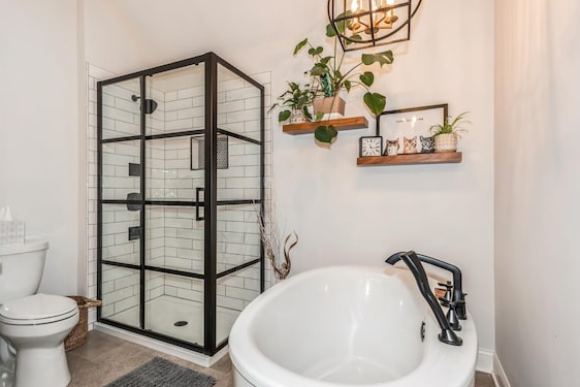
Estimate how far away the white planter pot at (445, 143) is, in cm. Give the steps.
Opposite edges: (434, 142), (457, 142)
True size: about 14.1 cm
Size in pixels = 457 - 434 = 23 px
Focal length: about 330 px
Distance from the camera = focal length * true size / size in pixels = 330 * 14.1 / 23 = 202.3 cm
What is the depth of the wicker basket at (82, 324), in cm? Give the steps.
Opposite edges: (74, 295), (71, 351)
True size: about 39.1 cm
Size in pixels = sqrt((74 - 71)^2 + (351 - 295)^2) = 56 px
Distance from the camera = focal length * true size / size in pixels = 330 * 39.1 / 56 = 230.4 cm
